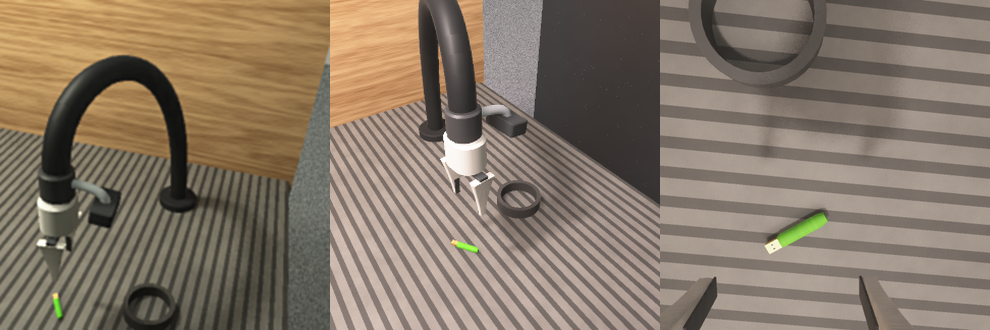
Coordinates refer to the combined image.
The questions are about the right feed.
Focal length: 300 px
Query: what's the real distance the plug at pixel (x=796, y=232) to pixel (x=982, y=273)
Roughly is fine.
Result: 0.16 m
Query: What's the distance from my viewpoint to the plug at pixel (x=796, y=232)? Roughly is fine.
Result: 0.23 m
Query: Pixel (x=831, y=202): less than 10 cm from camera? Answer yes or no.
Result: no
